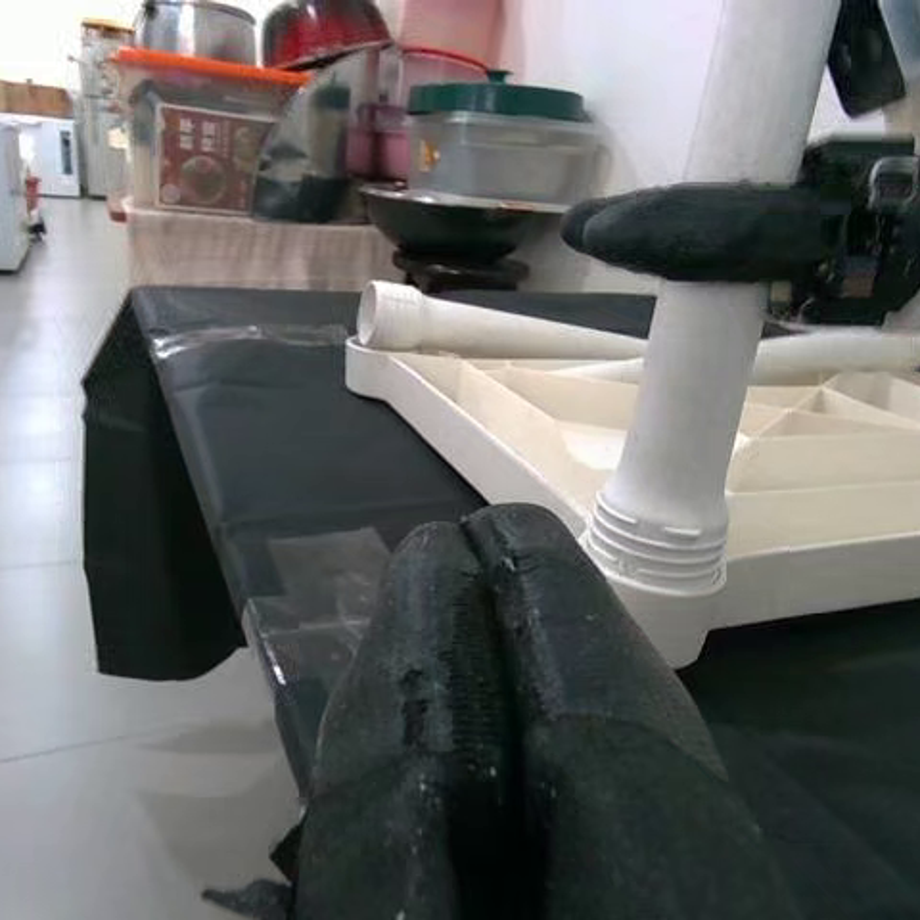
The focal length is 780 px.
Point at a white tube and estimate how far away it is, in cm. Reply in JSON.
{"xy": [397, 317], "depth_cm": 54.7}
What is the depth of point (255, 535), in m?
0.386
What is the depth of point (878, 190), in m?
0.242
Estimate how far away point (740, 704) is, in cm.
30.0
